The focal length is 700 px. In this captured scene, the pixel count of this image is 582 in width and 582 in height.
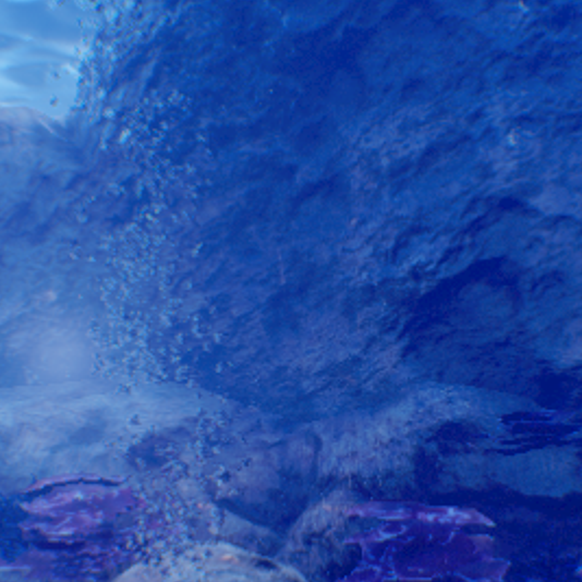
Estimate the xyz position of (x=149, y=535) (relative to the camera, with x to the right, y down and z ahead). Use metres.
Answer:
(-1.14, 1.99, 5.51)

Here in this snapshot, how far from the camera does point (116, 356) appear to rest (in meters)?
8.33

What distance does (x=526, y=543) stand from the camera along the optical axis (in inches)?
217

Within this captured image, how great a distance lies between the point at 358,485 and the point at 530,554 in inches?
64.3

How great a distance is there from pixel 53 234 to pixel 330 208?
3.07 metres

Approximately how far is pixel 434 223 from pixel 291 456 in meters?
2.74

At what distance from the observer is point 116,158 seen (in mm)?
7861

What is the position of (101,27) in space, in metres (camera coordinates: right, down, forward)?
(-2.02, -2.79, 8.32)

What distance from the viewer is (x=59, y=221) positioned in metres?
8.04

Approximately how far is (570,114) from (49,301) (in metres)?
5.85

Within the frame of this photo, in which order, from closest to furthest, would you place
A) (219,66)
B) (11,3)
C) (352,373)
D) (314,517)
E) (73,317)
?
(314,517)
(352,373)
(219,66)
(73,317)
(11,3)

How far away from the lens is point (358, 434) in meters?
6.52

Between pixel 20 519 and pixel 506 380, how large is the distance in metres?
4.64

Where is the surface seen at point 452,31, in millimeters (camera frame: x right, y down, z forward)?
(1633, -2514, 7269)

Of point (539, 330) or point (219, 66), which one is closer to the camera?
point (539, 330)

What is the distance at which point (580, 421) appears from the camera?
6.18 meters

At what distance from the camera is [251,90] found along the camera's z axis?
7660 mm

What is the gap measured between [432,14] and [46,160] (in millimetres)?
4415

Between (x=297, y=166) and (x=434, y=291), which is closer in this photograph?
(x=434, y=291)

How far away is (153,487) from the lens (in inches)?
259

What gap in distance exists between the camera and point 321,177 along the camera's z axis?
7543 mm

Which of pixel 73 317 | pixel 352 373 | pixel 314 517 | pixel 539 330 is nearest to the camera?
pixel 314 517
